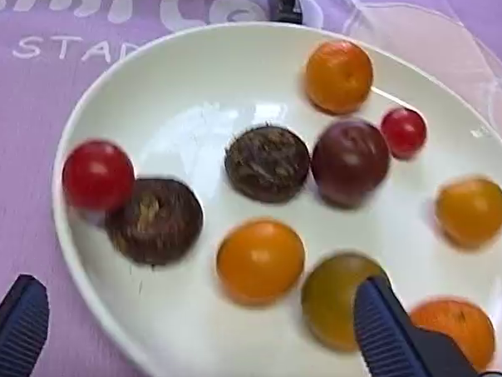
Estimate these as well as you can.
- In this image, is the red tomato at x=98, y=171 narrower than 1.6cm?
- No.
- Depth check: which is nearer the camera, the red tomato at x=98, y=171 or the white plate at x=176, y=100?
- The red tomato.
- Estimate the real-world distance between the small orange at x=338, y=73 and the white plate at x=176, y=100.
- 9.7cm.
